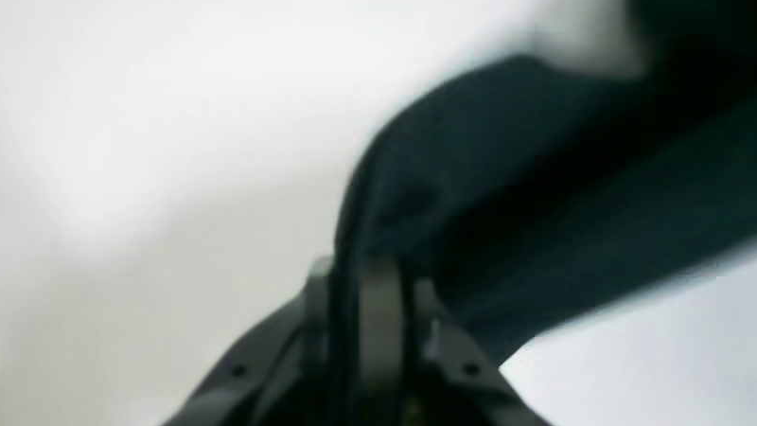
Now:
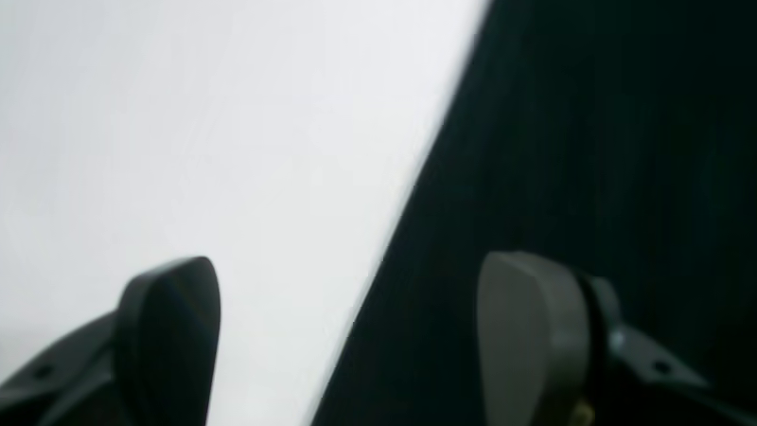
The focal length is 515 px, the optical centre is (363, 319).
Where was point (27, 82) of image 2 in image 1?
out of view
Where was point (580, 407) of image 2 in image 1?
on the gripper
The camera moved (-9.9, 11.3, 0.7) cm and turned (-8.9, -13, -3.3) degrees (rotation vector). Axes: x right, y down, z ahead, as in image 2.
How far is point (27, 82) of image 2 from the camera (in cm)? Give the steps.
Same point in image 1: out of view, so can't triangulate
Depth by eye ~ 31.2 cm
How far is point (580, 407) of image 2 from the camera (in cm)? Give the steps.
Same point in image 1: it moves with the camera, so can't triangulate
Depth by eye ~ 7.9 cm
